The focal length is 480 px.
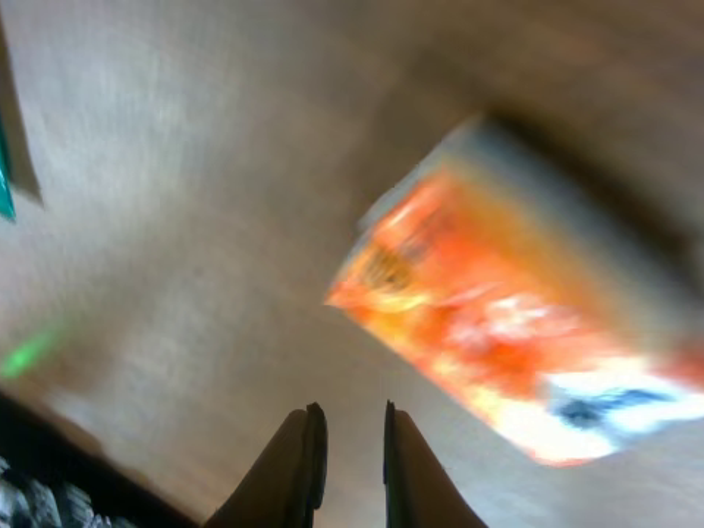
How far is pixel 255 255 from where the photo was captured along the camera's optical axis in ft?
0.502

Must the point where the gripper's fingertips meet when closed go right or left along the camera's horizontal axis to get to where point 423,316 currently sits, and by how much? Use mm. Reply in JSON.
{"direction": "right", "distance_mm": 17}

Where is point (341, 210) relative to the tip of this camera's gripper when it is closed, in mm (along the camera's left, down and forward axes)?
(1, -49, 36)

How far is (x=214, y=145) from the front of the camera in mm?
136

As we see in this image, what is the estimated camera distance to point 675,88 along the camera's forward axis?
0.286ft

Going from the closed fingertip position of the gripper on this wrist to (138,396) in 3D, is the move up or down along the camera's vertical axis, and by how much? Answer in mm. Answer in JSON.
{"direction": "down", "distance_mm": 33}

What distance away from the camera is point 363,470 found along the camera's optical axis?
0.639ft

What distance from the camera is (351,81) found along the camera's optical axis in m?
0.110

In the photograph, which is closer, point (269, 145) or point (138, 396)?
point (269, 145)

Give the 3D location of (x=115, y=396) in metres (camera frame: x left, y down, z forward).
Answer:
(0.128, 0.072, 0.254)

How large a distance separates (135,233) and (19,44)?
0.068 m

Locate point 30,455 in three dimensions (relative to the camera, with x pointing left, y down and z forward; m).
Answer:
(0.219, 0.130, 0.318)

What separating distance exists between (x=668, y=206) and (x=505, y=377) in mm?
49

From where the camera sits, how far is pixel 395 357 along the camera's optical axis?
15.3 centimetres

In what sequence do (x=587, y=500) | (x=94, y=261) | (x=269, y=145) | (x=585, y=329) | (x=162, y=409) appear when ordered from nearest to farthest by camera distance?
(x=585, y=329) → (x=269, y=145) → (x=587, y=500) → (x=94, y=261) → (x=162, y=409)

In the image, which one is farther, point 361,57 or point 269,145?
point 269,145

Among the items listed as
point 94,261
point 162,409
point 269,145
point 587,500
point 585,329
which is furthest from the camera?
point 162,409

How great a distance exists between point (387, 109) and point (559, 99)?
0.036 m

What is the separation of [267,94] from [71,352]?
20.0cm

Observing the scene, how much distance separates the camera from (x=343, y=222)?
132mm

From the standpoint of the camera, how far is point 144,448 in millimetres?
275

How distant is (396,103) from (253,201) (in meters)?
0.055

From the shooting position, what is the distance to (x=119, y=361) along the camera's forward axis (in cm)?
23.0

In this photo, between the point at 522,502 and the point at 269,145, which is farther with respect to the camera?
the point at 522,502

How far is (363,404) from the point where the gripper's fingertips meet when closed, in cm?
7.9

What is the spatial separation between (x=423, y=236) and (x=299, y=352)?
0.300 ft

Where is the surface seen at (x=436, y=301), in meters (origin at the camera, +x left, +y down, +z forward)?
(-0.018, 0.008, 0.100)
